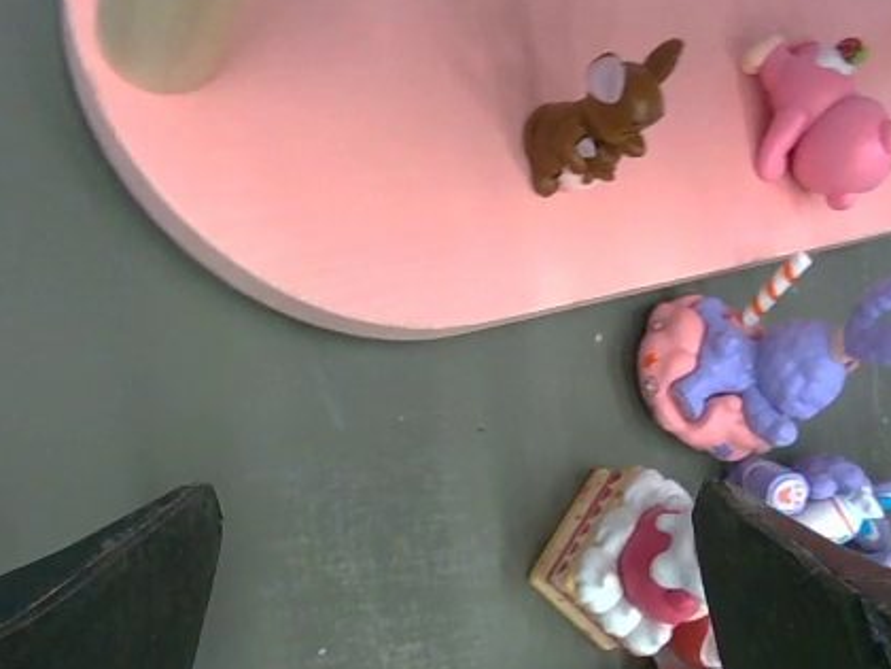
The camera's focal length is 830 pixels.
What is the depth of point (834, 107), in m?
0.288
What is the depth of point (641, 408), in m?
0.296
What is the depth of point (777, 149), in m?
0.296
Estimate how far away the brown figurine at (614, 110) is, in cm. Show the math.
Physical span ~ 5.3 cm
Edges: (531, 180), (678, 58)
Span in pixels = sqrt((678 - 531)**2 + (180 - 58)**2) = 191 px
Distance from the camera = focal length * physical span / span in pixels = 830 * 5.3 / 191 = 23.0 cm
